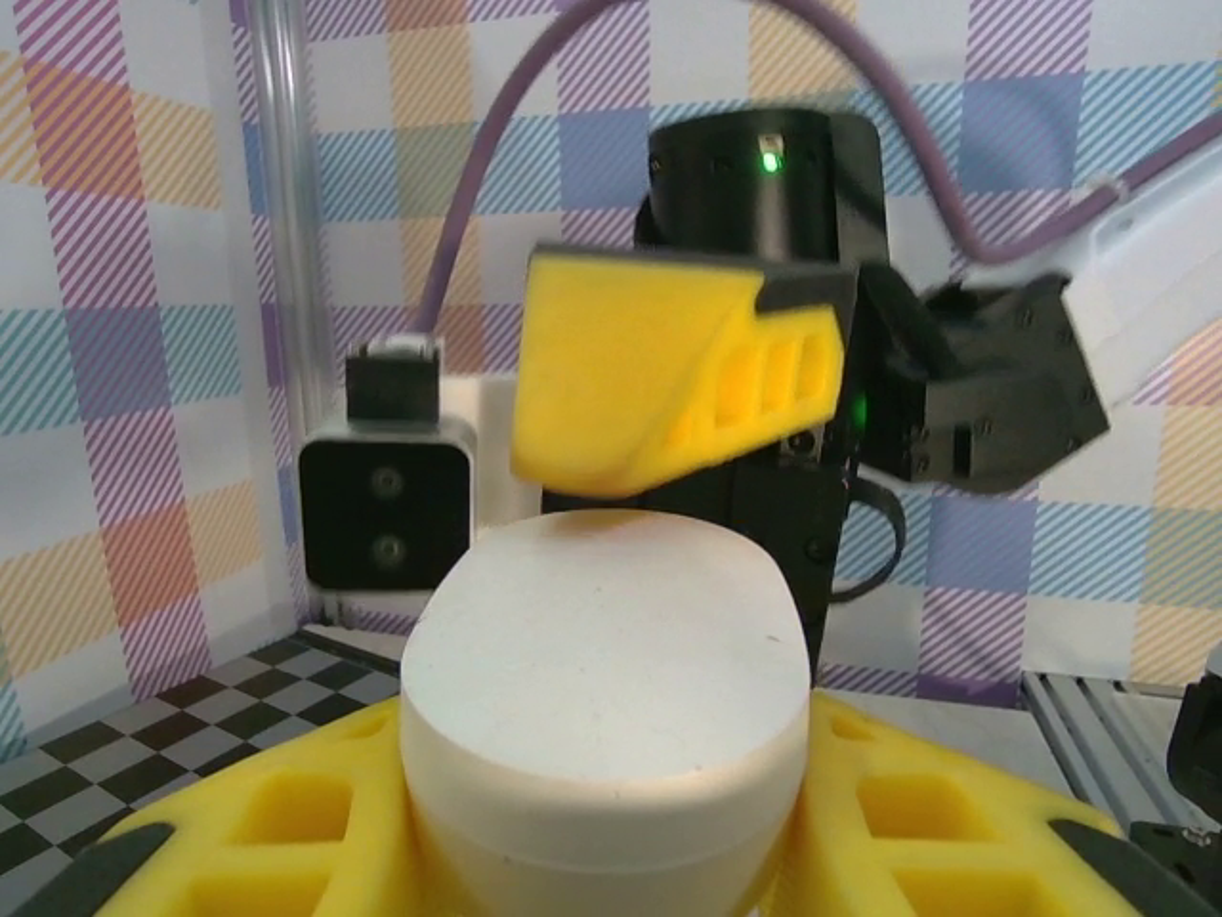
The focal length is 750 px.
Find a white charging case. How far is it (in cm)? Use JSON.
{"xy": [604, 715], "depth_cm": 6.0}
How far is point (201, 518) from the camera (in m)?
0.710
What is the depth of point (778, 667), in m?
0.068
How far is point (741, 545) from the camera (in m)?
0.091
